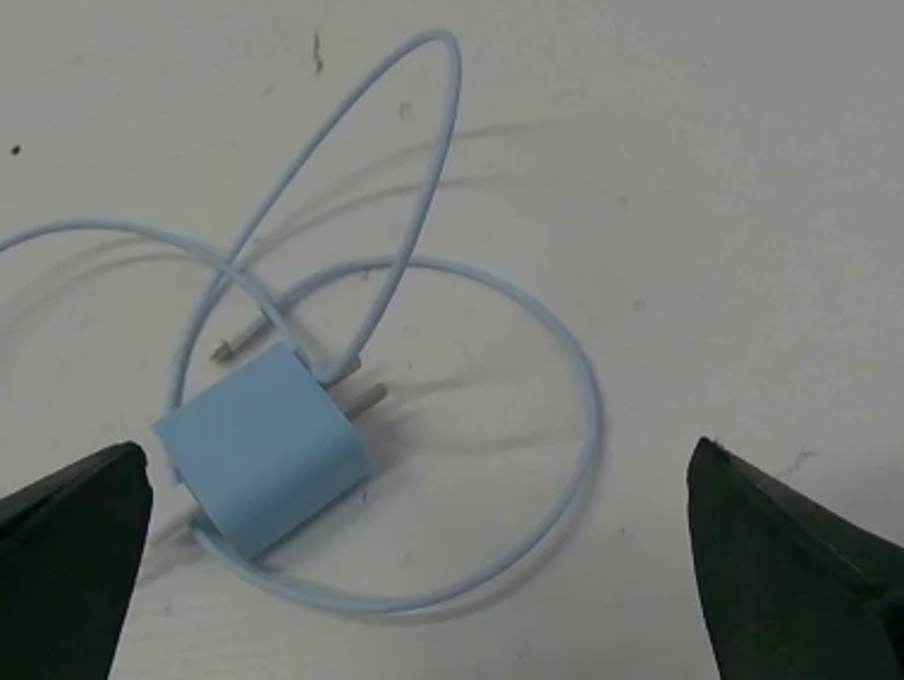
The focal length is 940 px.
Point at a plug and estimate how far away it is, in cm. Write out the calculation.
Pixel: (264, 448)
Opposite edges: (214, 387), (307, 517)
Size in the image = √((307 - 214)² + (517 - 387)²) = 160 px
Physical size ≈ 4.2 cm
Depth = focal length × physical size / size in the image = 940 × 4.2 / 160 = 24.7 cm
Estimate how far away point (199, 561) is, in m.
0.252
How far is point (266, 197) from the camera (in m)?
0.323
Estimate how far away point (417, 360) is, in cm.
28.0
